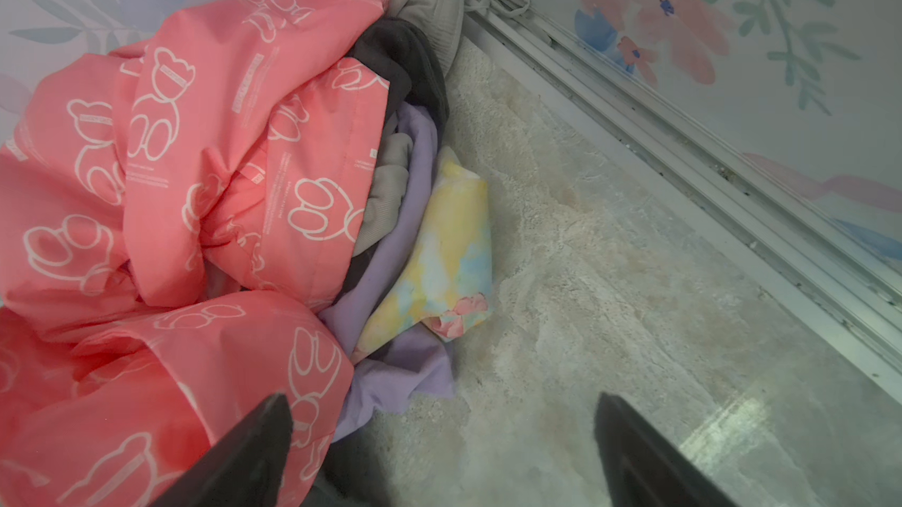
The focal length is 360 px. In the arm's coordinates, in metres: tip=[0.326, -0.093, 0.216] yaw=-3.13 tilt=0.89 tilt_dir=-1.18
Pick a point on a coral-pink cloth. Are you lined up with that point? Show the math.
Coral-pink cloth: pixel (189, 150)
Going straight down, the gripper lands at: (550, 366)
Error right in the picture: about -0.174 m
Error up in the picture: about 0.119 m
Picture right, in the arm's axes = (cos(yaw), sin(yaw)) = (cos(-3.13), sin(-3.13)) = (-1.000, -0.012)
Picture up, in the arm's axes = (-sin(yaw), cos(yaw)) = (0.012, -1.000)
Move = error right * picture right + error up * picture up = -0.174 * (-1.000, -0.012) + 0.119 * (0.012, -1.000) = (0.175, -0.117) m
New position = tip + move = (0.326, -0.093) + (0.175, -0.117) = (0.501, -0.210) m
Length of the move = sqrt(0.175^2 + (-0.117)^2) = 0.211 m
Lined up (within 0.02 m)? 0.211 >= 0.02, so no
